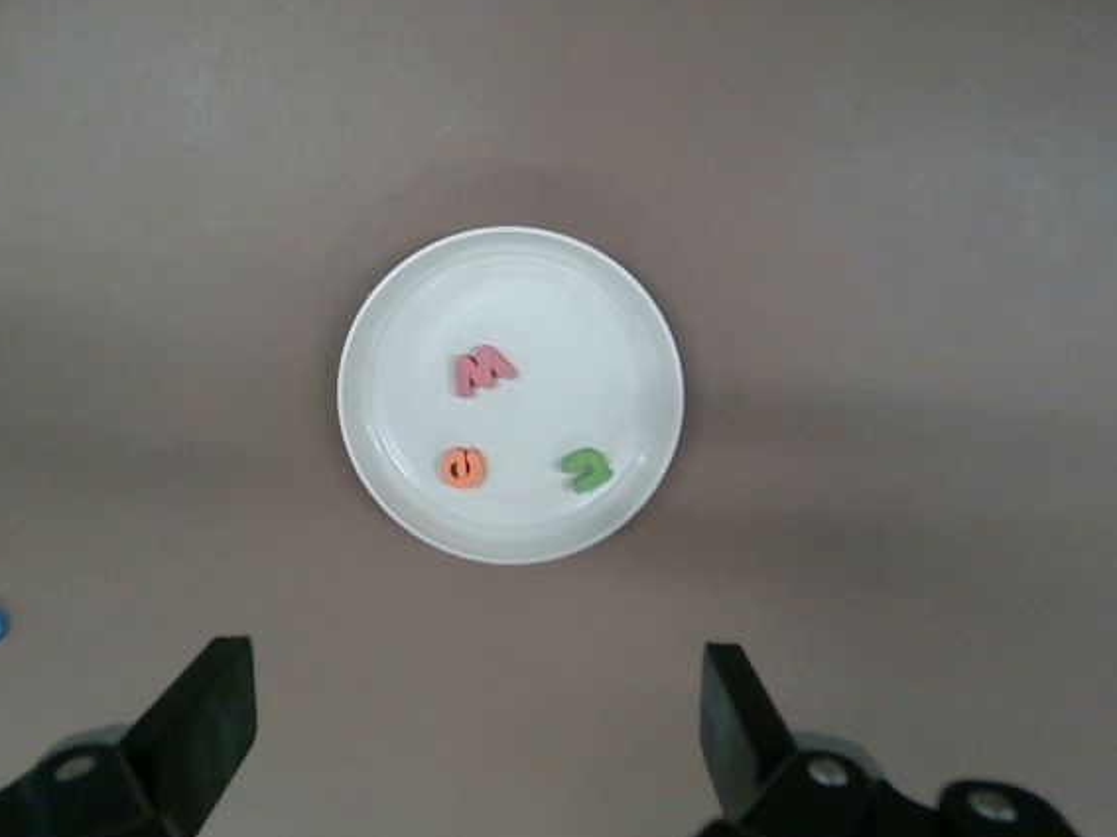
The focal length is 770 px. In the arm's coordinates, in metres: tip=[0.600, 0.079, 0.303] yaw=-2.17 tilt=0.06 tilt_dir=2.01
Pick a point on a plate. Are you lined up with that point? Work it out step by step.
Plate: pixel (511, 347)
Going straight down, the gripper lands at: (526, 400)
Error right in the image ≈ -0.008 m
Error up in the image ≈ 0.032 m
Image right, in the arm's axes = (cos(yaw), sin(yaw)) = (cos(-2.17), sin(-2.17)) = (-0.564, -0.826)
Image up, in the arm's axes = (-sin(yaw), cos(yaw)) = (0.826, -0.564)
Move = error right · image right + error up · image up = -0.008 · (-0.564, -0.826) + 0.032 · (0.826, -0.564) = (0.031, -0.011) m
New position = tip + move = (0.600, 0.079) + (0.031, -0.011) = (0.631, 0.068) m
Length of the move = √(0.031² + (-0.011)²) = 0.033 m
Lined up (within 0.02 m)? 0.033 ≥ 0.02, so no
